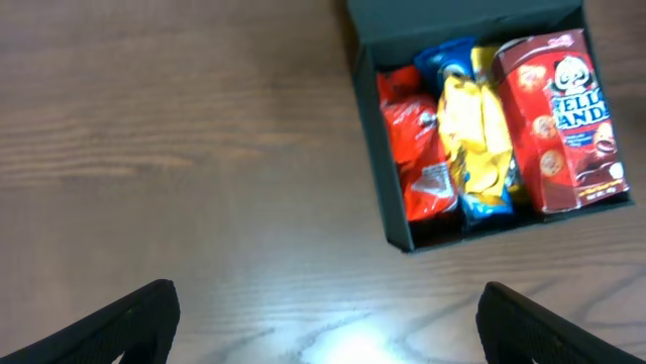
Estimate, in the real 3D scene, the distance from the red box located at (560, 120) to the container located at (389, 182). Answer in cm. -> 14.5 cm
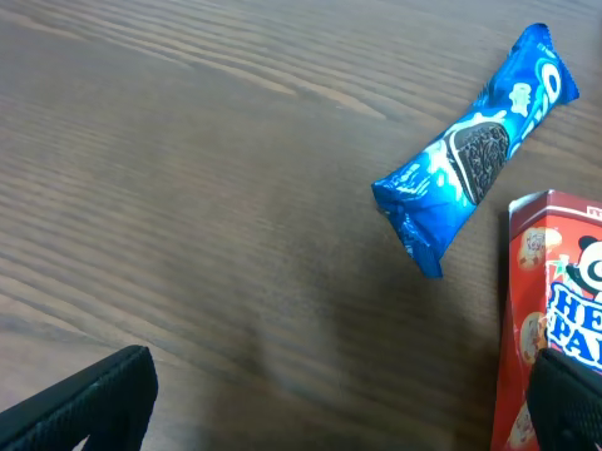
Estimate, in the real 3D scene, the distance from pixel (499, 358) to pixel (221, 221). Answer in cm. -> 15.3 cm
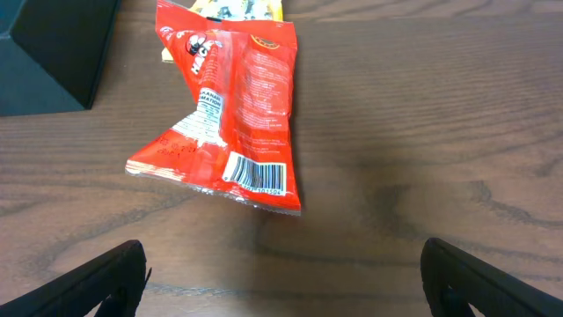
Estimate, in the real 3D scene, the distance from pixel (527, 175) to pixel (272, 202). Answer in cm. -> 19.4 cm
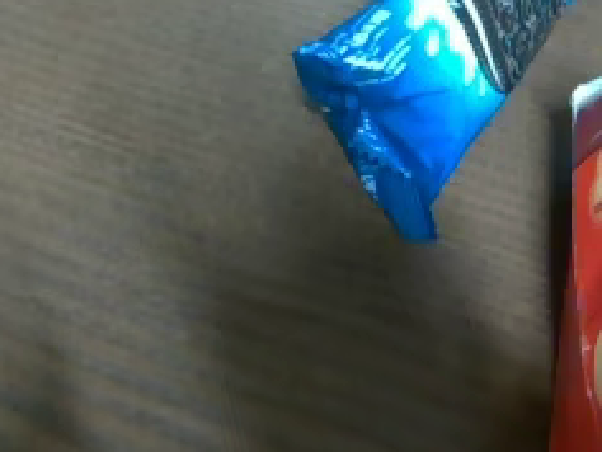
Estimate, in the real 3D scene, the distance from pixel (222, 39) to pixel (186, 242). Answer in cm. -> 6.5 cm
